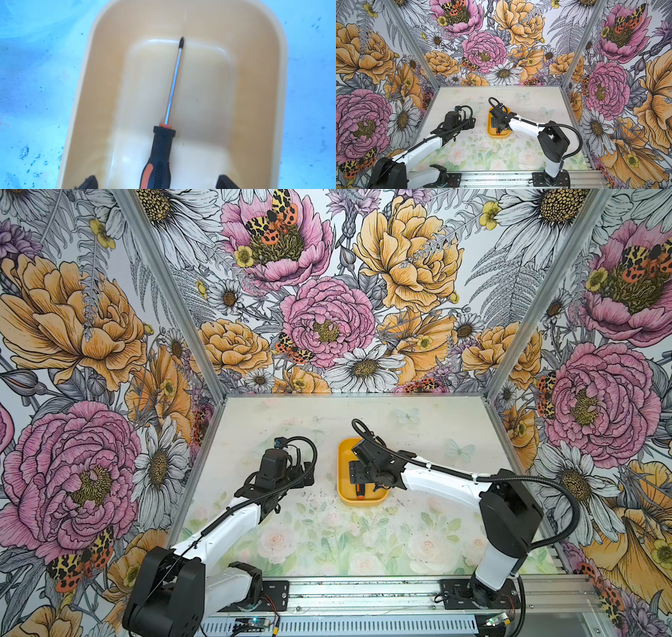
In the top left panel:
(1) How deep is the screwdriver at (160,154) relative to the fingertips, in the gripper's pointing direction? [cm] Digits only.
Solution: 5.4
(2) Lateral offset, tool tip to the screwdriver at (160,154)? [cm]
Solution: 0.4 to the right
